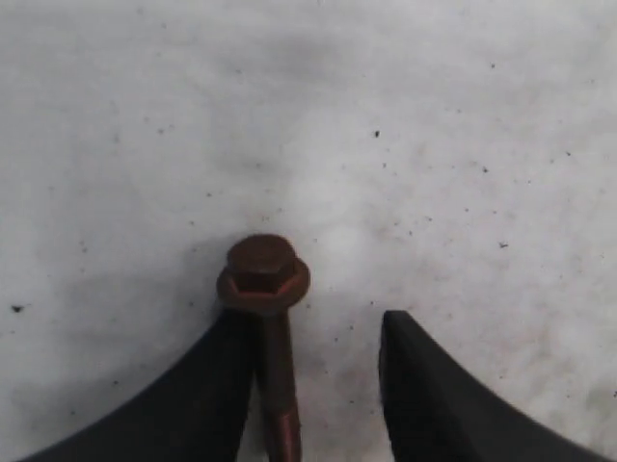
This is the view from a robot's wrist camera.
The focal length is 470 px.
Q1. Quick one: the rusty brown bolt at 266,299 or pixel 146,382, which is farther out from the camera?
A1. Pixel 146,382.

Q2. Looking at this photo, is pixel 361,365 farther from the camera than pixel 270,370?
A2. Yes.

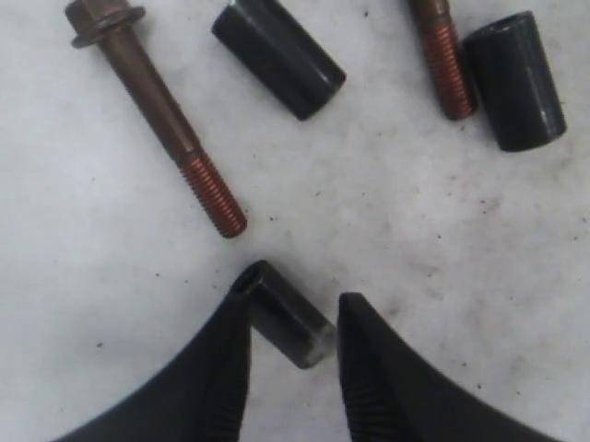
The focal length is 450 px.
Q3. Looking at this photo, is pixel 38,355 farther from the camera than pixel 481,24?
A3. Yes.

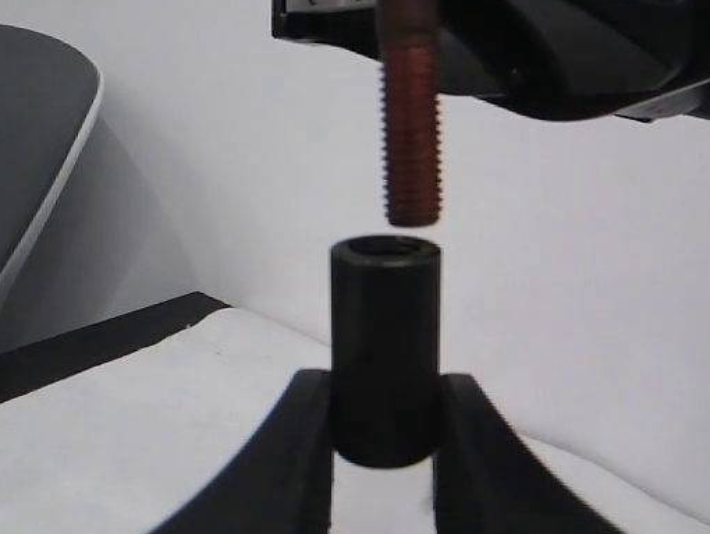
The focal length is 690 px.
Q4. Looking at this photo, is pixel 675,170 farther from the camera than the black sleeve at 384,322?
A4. Yes.

